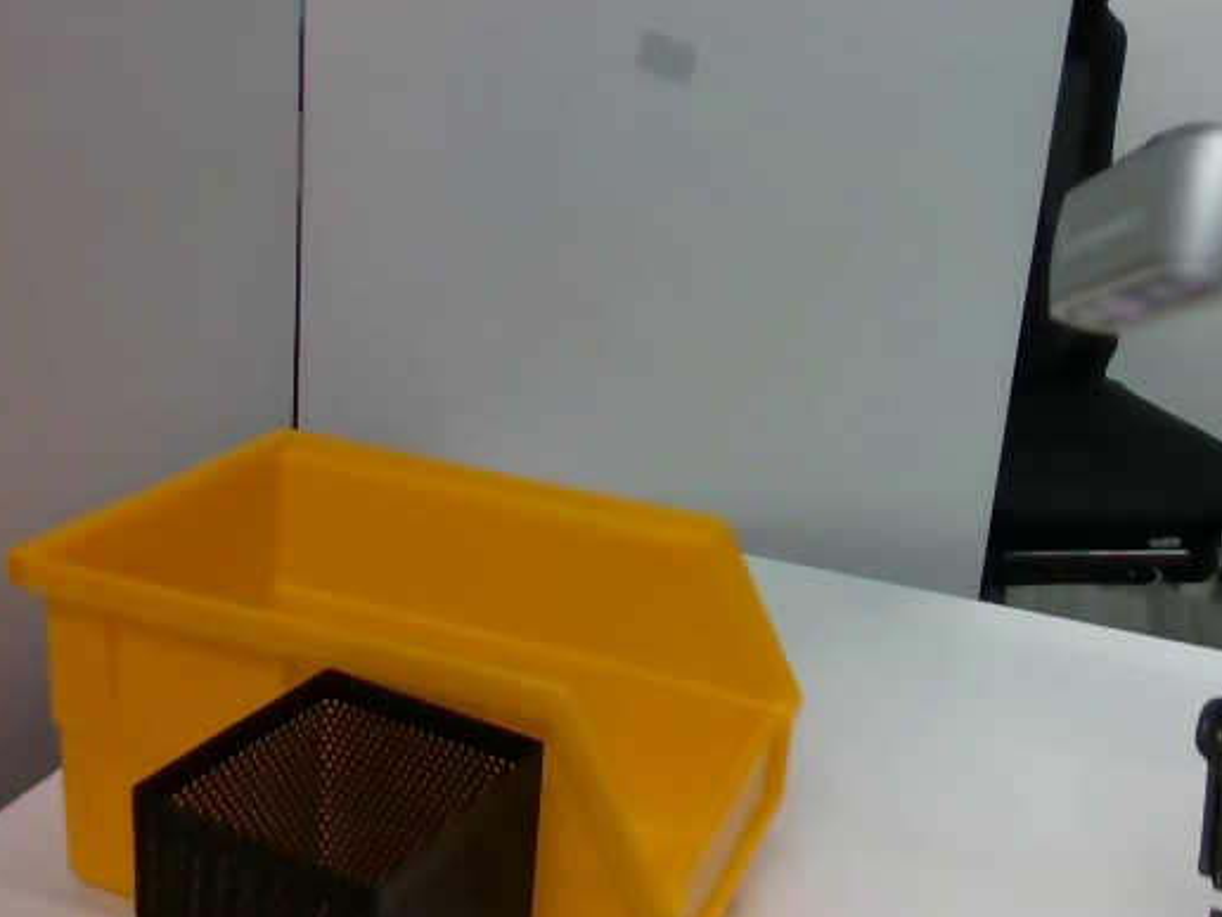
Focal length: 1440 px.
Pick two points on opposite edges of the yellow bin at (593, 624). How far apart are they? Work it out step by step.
Real size ≈ 24.2 cm
Edges: (51, 650), (797, 708)
Apparent size = sqrt((797 - 51)^2 + (708 - 650)^2) = 748 px
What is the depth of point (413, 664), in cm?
39.4
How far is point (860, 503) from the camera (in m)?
0.815
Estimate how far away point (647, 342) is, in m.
0.813
